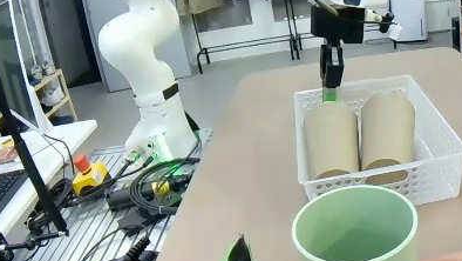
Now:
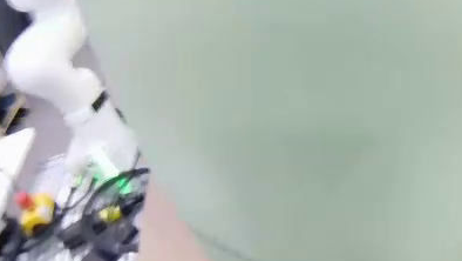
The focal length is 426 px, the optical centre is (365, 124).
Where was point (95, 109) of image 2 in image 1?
[165, 97]
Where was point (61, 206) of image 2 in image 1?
[113, 176]
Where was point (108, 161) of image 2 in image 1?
[166, 147]
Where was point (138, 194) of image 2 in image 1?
[188, 176]
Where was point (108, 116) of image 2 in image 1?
[175, 107]
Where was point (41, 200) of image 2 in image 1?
[96, 166]
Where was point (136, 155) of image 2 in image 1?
[193, 147]
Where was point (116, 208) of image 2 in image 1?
[165, 183]
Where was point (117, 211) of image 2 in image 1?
[166, 185]
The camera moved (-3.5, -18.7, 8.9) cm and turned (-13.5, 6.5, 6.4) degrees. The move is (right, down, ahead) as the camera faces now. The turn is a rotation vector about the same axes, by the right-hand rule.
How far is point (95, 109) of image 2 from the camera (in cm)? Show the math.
Match in image 1: (165, 97)
Lens distortion: too large to triangulate
Depth by eye ≈ 75.2 cm
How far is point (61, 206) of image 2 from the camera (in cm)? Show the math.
Match in image 1: (113, 176)
Lens distortion: too large to triangulate
Depth by eye ≈ 75.1 cm
